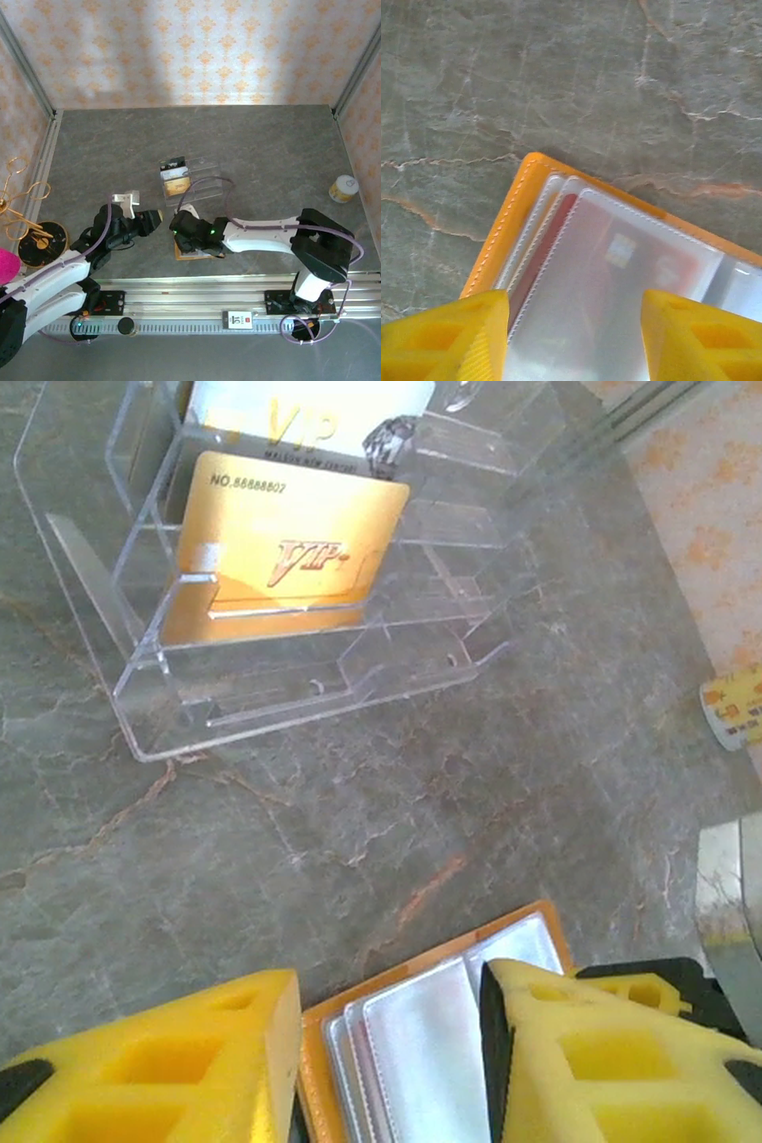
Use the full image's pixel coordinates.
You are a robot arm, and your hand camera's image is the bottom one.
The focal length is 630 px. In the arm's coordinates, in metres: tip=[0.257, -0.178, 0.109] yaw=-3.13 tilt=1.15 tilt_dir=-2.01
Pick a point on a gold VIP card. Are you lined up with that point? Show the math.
Gold VIP card: pixel (283, 548)
Spot straight below the gripper: (119, 1041)
Offset right in the image ≈ -0.001 m
Offset up in the image ≈ 0.130 m
Image right, in the arm's axes = (cos(yaw), sin(yaw)) = (cos(-3.13), sin(-3.13)) = (-1.000, -0.012)
Image up, in the arm's axes = (-sin(yaw), cos(yaw)) = (0.012, -1.000)
Move = offset right × image right + offset up × image up = -0.001 × (-1.000, -0.012) + 0.130 × (0.012, -1.000) = (0.003, -0.130) m
Target = tip + move = (0.257, -0.178) + (0.003, -0.130) = (0.260, -0.308) m
Length of the move = √(0.003² + (-0.130)²) = 0.130 m
Lined up (within 0.02 m)? 0.130 ≥ 0.02, so no
